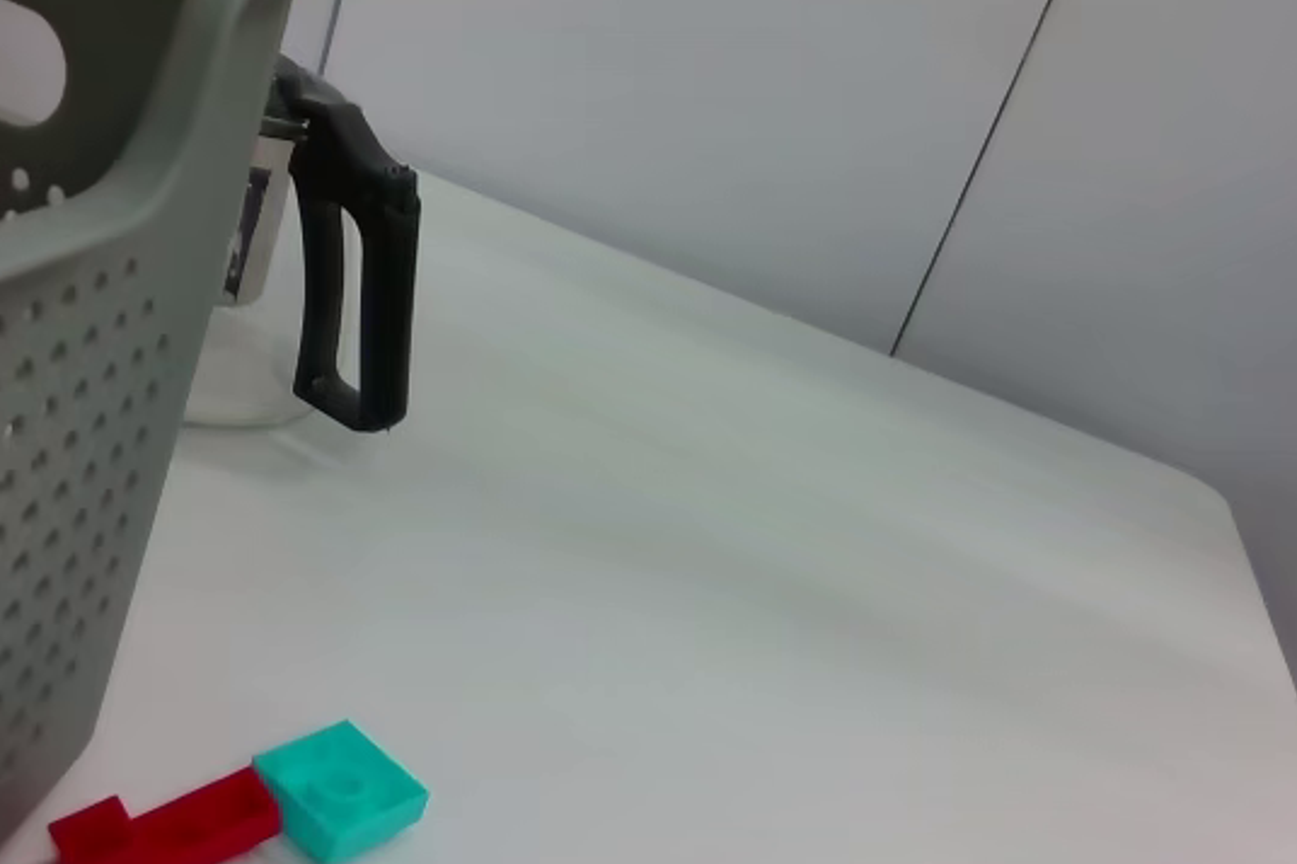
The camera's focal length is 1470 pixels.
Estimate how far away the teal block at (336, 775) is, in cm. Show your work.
Actual size ~ 3.2 cm
Edges: (316, 733), (372, 846)
Size in pixels = sqrt((372 - 316)**2 + (846 - 733)**2) = 126 px
Depth = focal length * actual size / size in pixels = 1470 * 3.2 / 126 = 37.3 cm
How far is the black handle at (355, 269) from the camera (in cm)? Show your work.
Actual size ~ 10.9 cm
Edges: (347, 102), (363, 428)
Size in pixels = sqrt((363 - 347)**2 + (428 - 102)**2) = 326 px
Depth = focal length * actual size / size in pixels = 1470 * 10.9 / 326 = 49.2 cm
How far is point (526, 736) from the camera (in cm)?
41.6
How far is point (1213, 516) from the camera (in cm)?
78.0
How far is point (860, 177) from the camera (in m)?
0.84
